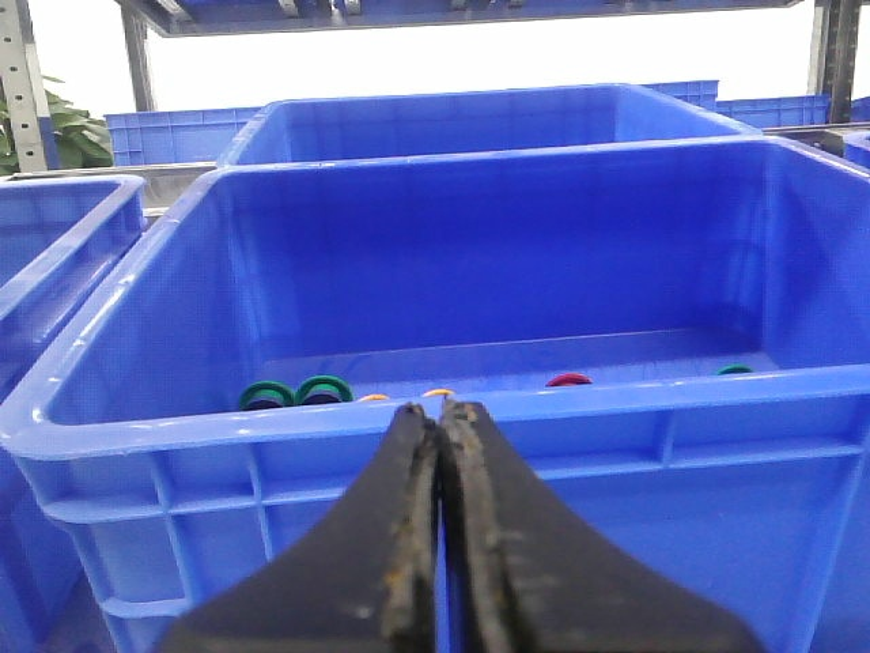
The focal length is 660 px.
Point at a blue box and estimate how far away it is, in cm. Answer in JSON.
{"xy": [345, 128], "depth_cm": 79.4}
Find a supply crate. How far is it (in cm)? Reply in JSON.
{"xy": [645, 268], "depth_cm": 53.6}
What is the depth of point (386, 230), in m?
0.503
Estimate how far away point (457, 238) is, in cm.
51.0
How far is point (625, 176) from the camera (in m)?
0.500
